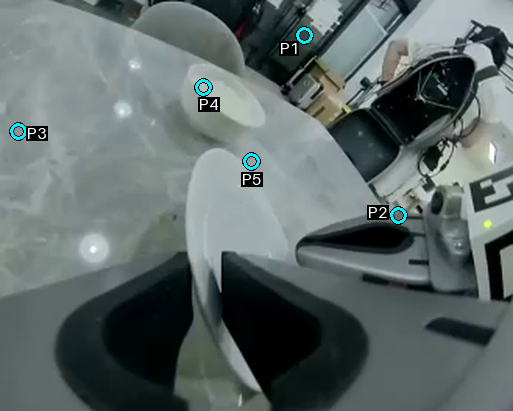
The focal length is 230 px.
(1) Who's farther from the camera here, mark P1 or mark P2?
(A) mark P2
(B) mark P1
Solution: B
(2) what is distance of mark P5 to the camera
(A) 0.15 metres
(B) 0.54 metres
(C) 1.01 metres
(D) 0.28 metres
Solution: D
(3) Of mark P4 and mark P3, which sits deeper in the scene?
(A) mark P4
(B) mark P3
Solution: A
